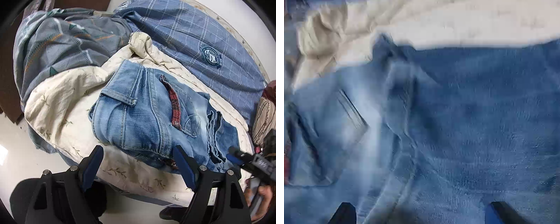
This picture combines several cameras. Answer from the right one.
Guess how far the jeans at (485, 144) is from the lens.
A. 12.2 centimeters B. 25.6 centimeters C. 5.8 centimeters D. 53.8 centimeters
A
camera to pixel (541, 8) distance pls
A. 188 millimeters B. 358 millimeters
A
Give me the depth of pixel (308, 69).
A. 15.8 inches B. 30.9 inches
A
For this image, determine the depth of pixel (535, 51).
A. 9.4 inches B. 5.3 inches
B
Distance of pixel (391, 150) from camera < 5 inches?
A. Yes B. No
B
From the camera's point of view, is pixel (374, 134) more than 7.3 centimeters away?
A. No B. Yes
B
